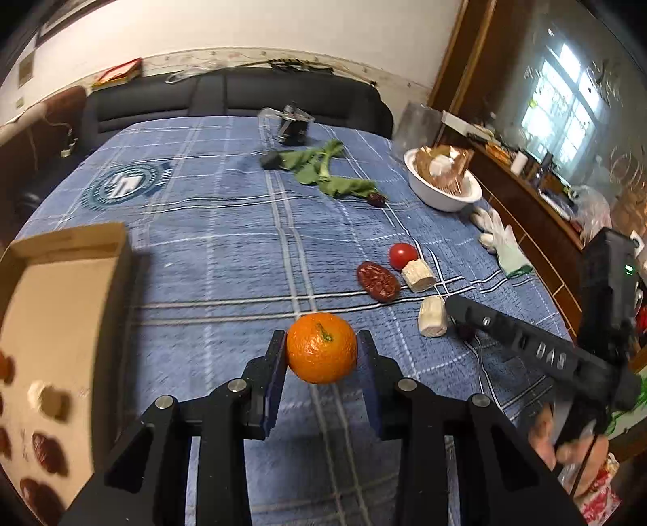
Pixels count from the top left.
What is the position of the wrinkled red date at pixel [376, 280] expressed in the camera frame? Axes: x right, y up, z backward. Answer in centimeters.
(4.8, -0.7, -21.9)
